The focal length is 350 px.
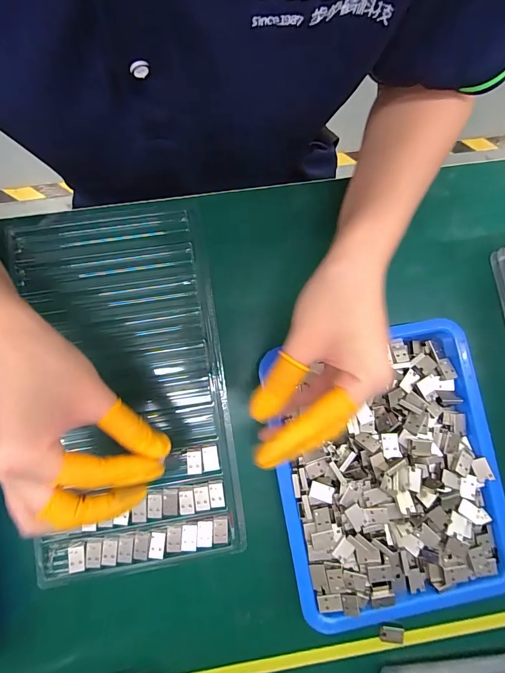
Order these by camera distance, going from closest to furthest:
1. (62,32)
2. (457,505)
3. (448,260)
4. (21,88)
(62,32)
(21,88)
(457,505)
(448,260)

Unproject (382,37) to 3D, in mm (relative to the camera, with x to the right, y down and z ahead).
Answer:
(74, -171, 201)

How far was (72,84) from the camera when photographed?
201mm

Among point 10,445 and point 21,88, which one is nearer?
point 10,445

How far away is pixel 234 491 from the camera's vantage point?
0.952 feet

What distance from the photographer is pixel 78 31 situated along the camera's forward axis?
0.171 metres

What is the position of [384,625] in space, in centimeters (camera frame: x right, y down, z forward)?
(10.6, 23.4, 28.3)

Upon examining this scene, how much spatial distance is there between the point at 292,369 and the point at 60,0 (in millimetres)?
210

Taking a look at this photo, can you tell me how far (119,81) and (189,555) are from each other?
32.7 centimetres

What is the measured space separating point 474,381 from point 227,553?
244 mm

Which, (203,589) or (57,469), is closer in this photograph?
(57,469)

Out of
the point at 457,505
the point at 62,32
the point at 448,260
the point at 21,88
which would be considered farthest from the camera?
the point at 448,260

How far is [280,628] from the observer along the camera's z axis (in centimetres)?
28.6

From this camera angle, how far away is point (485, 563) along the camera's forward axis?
27.2 centimetres

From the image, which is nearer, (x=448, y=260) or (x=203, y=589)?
(x=203, y=589)

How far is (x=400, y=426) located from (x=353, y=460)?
0.046 metres

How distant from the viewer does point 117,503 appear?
215 millimetres

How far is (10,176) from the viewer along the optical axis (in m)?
1.030

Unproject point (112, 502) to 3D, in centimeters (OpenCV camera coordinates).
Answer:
(-8.5, 10.1, 21.3)

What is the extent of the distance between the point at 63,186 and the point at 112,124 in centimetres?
104.8

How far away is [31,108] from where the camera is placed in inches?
8.97

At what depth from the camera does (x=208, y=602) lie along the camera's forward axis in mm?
284

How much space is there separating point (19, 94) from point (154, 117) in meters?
0.081
